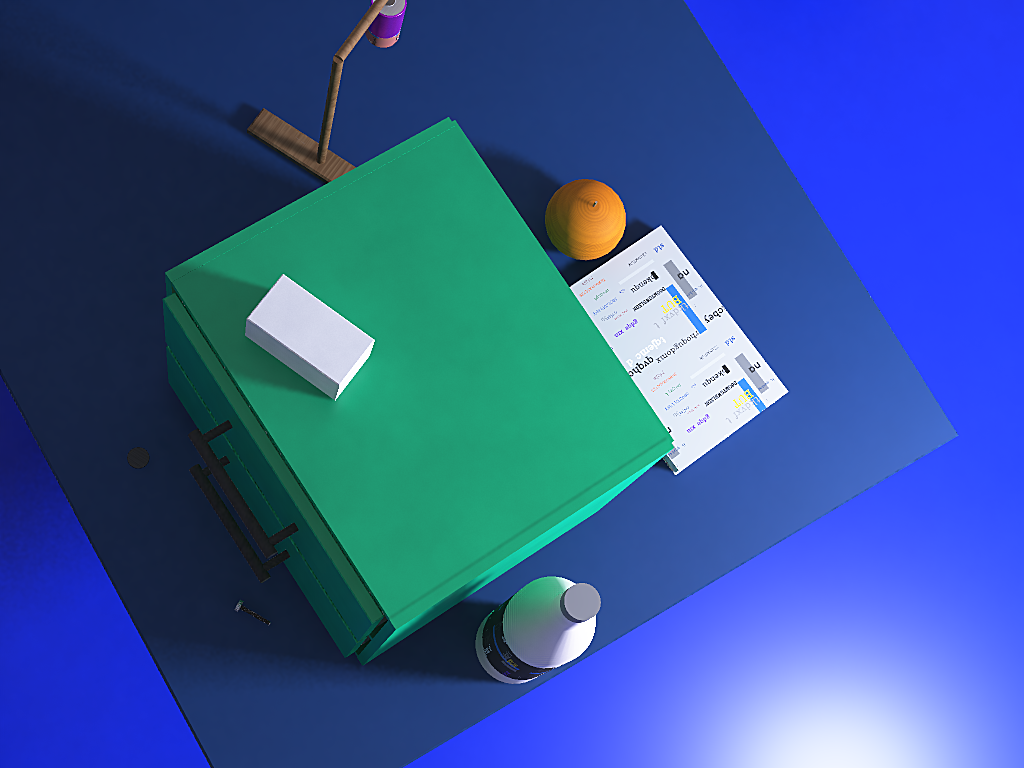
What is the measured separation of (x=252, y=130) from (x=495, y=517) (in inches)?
22.12

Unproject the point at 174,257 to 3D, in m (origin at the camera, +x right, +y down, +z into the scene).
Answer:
(-0.338, -0.127, 1.626)

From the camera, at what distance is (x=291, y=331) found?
1.287m

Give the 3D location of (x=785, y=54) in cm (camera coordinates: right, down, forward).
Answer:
(42.9, -51.7, 254.3)

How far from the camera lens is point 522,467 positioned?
1340 millimetres

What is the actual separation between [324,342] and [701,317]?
1.753 feet

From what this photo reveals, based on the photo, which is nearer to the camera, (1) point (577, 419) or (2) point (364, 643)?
(1) point (577, 419)

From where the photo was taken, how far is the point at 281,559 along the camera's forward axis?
148.9 centimetres

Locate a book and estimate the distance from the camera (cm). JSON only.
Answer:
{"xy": [678, 345], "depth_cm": 168.1}

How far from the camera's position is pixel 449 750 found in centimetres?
216.3

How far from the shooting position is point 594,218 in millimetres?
1638

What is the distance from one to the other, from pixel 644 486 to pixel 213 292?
528mm

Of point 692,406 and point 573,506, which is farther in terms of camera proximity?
point 692,406

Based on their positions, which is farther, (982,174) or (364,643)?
(982,174)

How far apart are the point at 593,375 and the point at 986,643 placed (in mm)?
1210

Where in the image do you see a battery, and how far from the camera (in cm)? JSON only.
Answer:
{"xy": [387, 24], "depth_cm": 150.9}

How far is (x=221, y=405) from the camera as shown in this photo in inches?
53.82

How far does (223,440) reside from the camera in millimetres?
1467

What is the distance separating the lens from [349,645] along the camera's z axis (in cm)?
146.9
